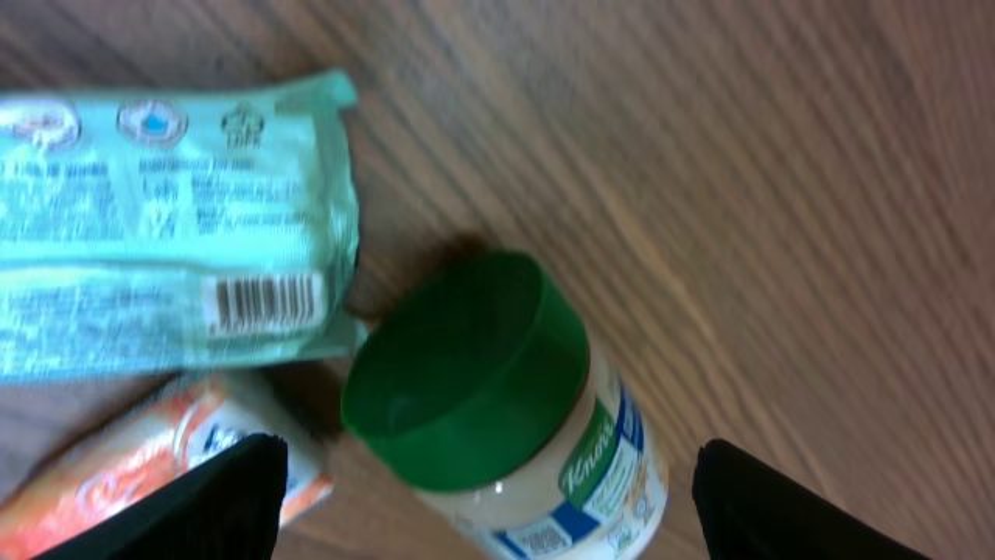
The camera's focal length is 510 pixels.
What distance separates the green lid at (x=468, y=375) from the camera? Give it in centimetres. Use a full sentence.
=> The range from the camera to the green lid at (x=468, y=375) is 11.8 centimetres.
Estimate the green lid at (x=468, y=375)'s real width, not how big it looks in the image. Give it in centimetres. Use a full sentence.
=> Side to side, the width of the green lid at (x=468, y=375) is about 6.1 centimetres.
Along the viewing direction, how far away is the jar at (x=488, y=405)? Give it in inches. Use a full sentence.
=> Seen from the camera, the jar at (x=488, y=405) lies at a depth of 4.4 inches.
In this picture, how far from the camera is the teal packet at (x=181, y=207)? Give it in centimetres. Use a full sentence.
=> Relative to the camera, the teal packet at (x=181, y=207) sits at a depth of 11.8 centimetres.
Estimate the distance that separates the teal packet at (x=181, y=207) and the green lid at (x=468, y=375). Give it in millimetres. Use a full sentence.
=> The 3D distance between the teal packet at (x=181, y=207) and the green lid at (x=468, y=375) comes to 78 millimetres.
